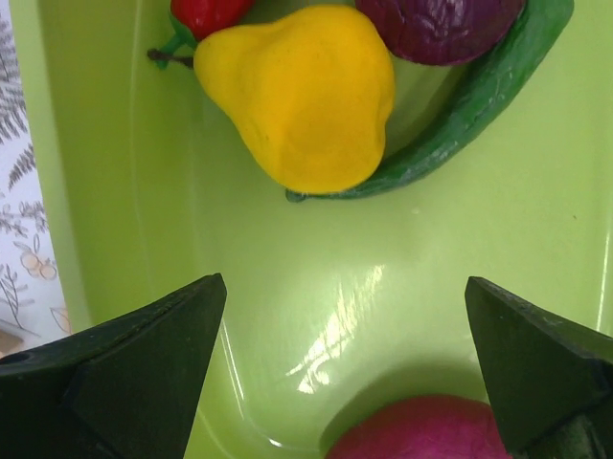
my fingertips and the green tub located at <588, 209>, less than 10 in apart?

Yes

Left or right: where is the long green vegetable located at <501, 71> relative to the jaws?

Right

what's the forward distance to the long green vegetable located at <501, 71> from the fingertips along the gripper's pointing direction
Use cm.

9 cm

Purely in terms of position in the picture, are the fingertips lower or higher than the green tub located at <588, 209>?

Lower

